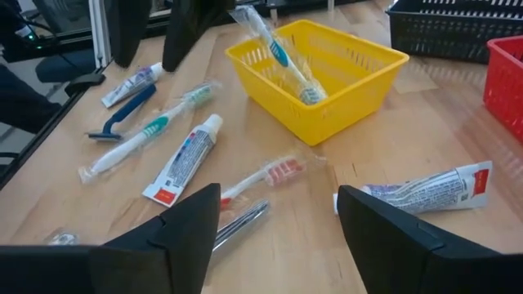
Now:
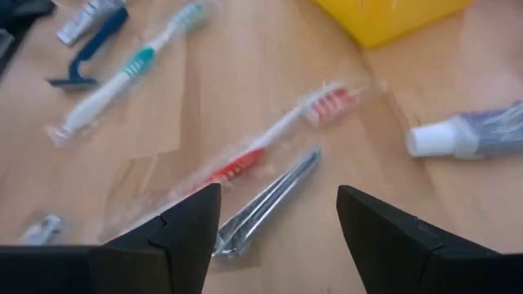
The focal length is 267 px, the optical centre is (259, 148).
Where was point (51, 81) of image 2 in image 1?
[89, 134]
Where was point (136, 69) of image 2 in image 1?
[152, 131]
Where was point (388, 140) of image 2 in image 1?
[321, 200]
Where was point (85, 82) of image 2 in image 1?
[113, 137]
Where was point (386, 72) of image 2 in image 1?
[331, 149]
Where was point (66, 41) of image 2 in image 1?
[107, 105]
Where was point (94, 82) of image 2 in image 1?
[120, 138]
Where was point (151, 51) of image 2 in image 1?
[166, 118]
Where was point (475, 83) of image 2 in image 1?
[393, 163]
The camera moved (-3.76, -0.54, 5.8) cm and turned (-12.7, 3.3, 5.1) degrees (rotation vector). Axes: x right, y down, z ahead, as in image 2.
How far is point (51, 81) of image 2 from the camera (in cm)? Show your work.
Same point in image 1: (89, 134)
Lens distortion: small
Without the rotation = (89, 134) rotated by (12.7, -3.3, -5.1) degrees = (57, 89)
Shift in y = 89 - 81 = 8 px, too small to triangulate
Depth ~ 22.9 cm
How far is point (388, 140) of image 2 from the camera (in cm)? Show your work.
Same point in image 1: (321, 200)
Lens distortion: small
Without the rotation = (321, 200) rotated by (12.7, -3.3, -5.1) degrees = (306, 135)
Shift in x = 306 - 388 = -82 px
Pixels from centre = 306 - 259 = 47 px
Depth = (focal length * move right - pixels from centre * move ahead) / shift = (267 * (-3.76) - 47 * 5.8) / (-82) = (-1003.92 - 272.6) / (-82) = -1276.52 / (-82) = 15.6 cm
